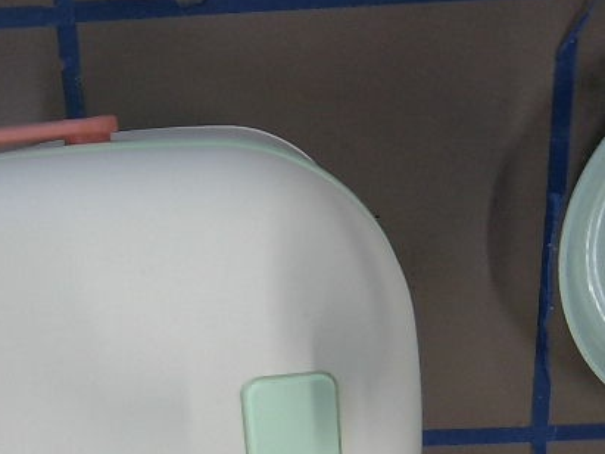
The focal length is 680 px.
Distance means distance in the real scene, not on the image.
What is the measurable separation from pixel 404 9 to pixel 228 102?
96mm

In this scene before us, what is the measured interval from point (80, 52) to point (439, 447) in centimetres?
28.9

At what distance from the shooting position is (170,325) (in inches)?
6.85

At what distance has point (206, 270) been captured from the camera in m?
0.17

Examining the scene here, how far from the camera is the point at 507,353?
38.0 centimetres

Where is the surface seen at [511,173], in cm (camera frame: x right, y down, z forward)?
(10.6, -2.7, 35.9)

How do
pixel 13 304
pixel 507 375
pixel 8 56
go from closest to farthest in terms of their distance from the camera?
pixel 13 304 → pixel 8 56 → pixel 507 375

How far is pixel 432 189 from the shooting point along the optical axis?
35.8cm

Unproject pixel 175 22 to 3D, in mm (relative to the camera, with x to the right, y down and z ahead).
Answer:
(-62, -99, 334)

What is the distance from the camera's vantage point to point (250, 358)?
17.7 cm

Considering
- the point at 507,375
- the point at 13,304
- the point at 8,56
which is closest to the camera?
the point at 13,304

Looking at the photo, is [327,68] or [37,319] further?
[327,68]

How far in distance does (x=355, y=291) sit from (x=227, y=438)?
0.172 ft

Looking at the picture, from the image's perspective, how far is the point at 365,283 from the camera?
0.18 meters

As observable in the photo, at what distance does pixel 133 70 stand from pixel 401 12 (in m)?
0.13

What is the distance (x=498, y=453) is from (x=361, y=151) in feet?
0.63

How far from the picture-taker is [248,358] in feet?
0.58

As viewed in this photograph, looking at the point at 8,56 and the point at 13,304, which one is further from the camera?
the point at 8,56

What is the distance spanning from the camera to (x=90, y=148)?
0.621ft

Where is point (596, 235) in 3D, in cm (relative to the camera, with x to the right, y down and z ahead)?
(14.7, 0.4, 35.4)

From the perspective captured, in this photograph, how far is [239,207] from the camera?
177 mm

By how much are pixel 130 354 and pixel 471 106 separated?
9.36 inches

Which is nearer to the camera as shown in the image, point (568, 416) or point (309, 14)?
point (309, 14)
